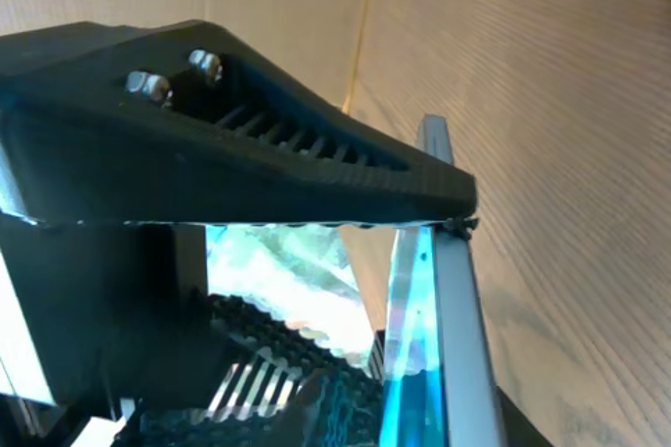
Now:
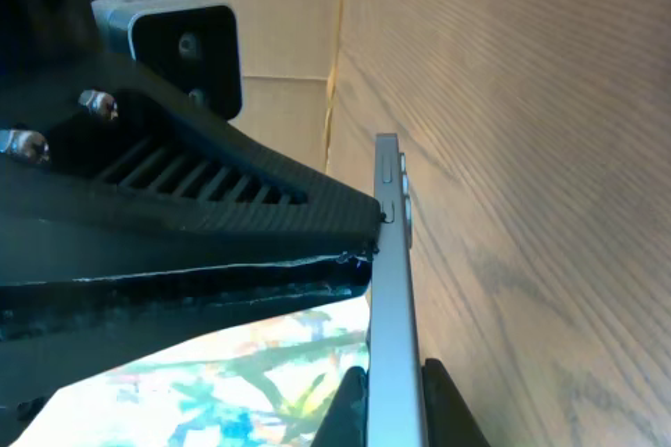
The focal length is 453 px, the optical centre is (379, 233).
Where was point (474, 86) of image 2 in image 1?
[490, 129]
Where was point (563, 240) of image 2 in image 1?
[570, 281]
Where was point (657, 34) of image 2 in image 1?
[665, 101]
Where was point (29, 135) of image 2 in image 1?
moved
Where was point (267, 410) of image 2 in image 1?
hidden
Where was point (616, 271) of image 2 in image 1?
[620, 313]
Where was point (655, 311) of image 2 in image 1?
[655, 353]
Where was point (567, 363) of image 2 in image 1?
[570, 397]
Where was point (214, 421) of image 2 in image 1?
hidden
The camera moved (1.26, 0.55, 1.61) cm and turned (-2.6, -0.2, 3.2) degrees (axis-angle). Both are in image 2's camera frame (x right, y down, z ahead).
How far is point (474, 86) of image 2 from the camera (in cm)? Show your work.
Same point in image 1: (490, 129)
Lens distortion: small
With the camera's turn undone = (490, 129) rotated by (2.6, 0.2, -3.2) degrees = (486, 101)
Shift in y = 101 - 86 = 15 px
Pixels from centre = 101 - 233 = -132 px
Depth = (focal length * move down - pixels from centre * move ahead) / shift = (453 * 0.55 - (-132) * 1.61) / 15 = (249.15 - (-212.52)) / 15 = 461.67 / 15 = 30.8 cm
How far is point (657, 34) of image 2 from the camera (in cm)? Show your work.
Same point in image 1: (665, 101)
Lens distortion: small
With the camera's turn undone = (665, 101) rotated by (2.6, 0.2, -3.2) degrees = (663, 62)
Shift in y = 62 - 34 = 28 px
Pixels from centre = 62 - 233 = -171 px
Depth = (focal length * move down - pixels from centre * move ahead) / shift = (453 * 0.55 - (-171) * 1.61) / 28 = (249.15 - (-275.31)) / 28 = 524.46 / 28 = 18.7 cm
